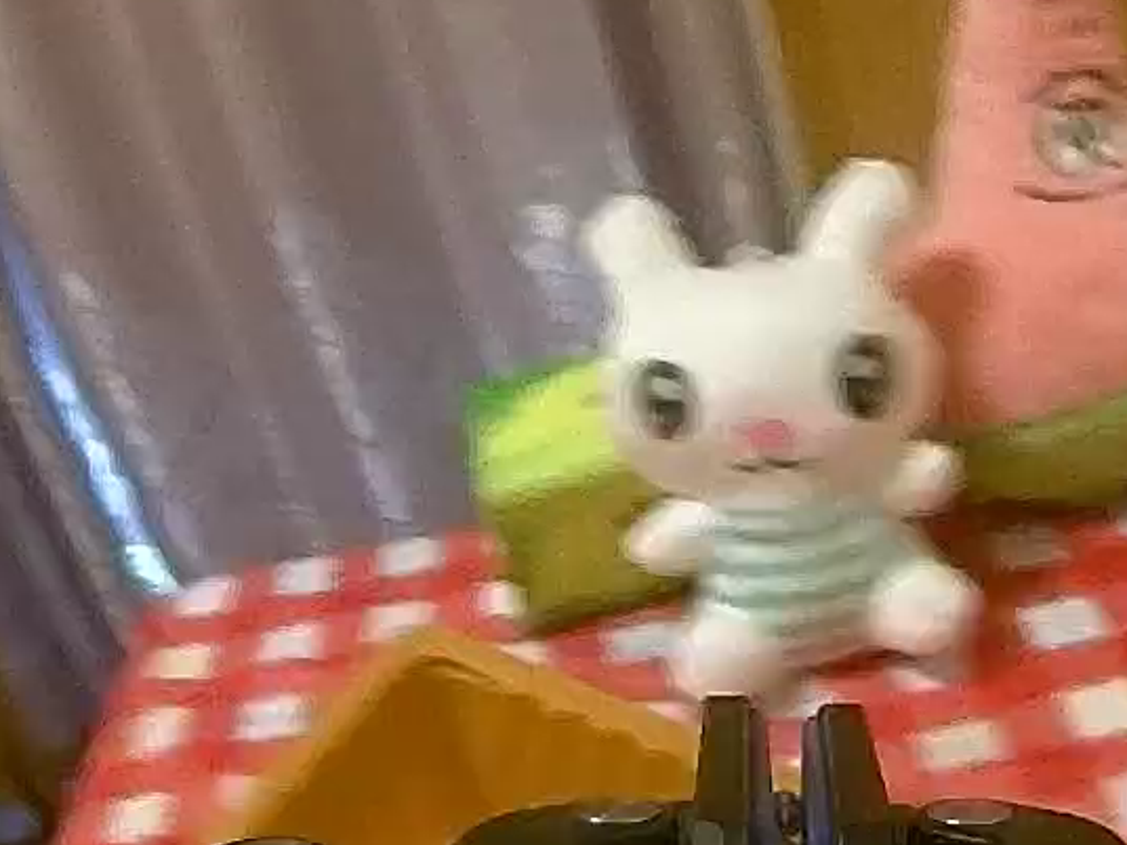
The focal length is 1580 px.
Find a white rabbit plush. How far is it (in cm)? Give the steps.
Pixel: (764, 383)
Edges: (752, 255), (815, 662)
Apparent size = sqrt((815 - 752)^2 + (662 - 255)^2) = 412 px
Actual size: about 15.3 cm
Distance = focal length * actual size / apparent size = 1580 * 15.3 / 412 = 58.7 cm
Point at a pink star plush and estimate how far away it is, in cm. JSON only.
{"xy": [1079, 261], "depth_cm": 59.4}
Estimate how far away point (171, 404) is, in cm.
161.1
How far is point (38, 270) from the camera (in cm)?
151.5
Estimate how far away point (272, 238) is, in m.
1.540
